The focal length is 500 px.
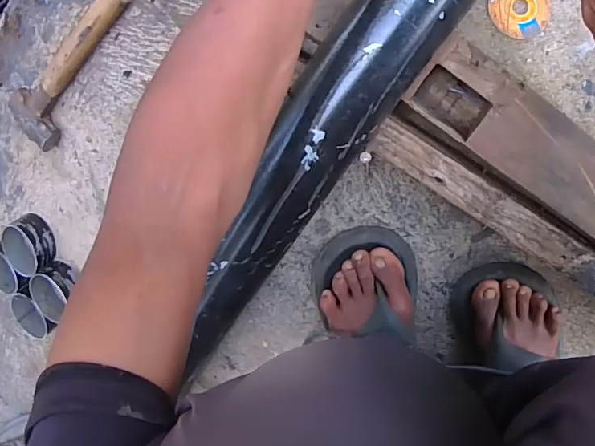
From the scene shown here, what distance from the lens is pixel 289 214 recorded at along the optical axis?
0.377 metres

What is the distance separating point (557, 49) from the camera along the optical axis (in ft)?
1.266

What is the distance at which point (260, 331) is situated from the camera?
0.570 metres

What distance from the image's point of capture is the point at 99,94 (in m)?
0.507

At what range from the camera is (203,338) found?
0.435 metres

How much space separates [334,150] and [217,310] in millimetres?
176

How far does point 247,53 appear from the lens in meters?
0.253

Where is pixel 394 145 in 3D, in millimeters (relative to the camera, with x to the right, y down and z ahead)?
(81, -65, 404)

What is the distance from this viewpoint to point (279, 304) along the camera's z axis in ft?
1.803

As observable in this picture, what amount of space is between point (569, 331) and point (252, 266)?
0.351m

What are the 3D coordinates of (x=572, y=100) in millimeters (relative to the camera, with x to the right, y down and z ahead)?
(253, -111, 398)

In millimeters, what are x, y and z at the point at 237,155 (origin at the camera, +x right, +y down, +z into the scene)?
(-33, -36, 269)

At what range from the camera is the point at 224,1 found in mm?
245

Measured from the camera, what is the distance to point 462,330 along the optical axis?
19.09 inches
